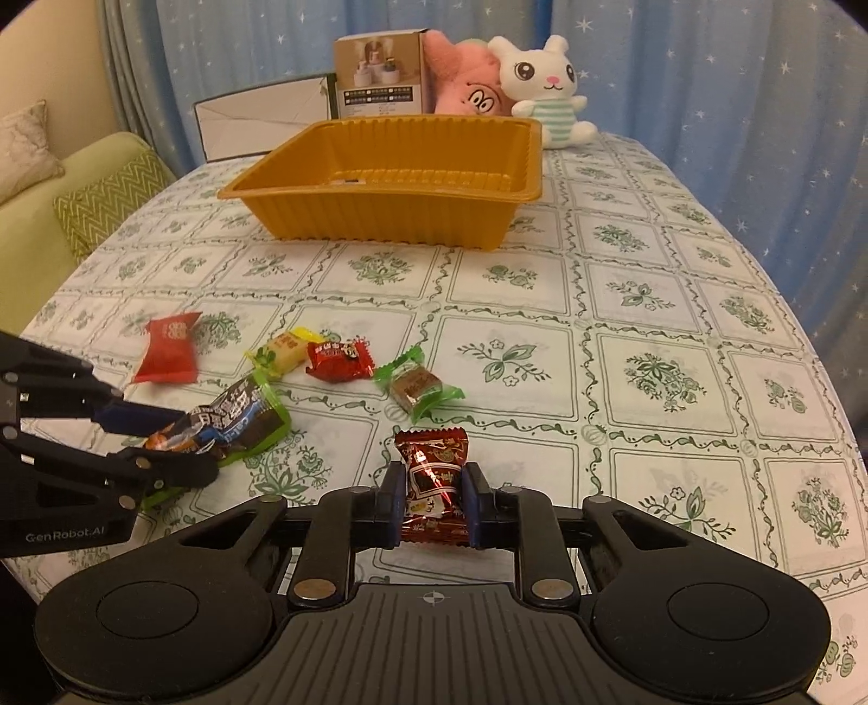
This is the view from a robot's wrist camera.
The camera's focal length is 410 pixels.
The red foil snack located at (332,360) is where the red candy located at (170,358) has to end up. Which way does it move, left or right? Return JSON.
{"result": "right"}
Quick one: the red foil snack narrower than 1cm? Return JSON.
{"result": false}
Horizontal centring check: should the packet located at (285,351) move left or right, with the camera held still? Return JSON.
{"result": "right"}
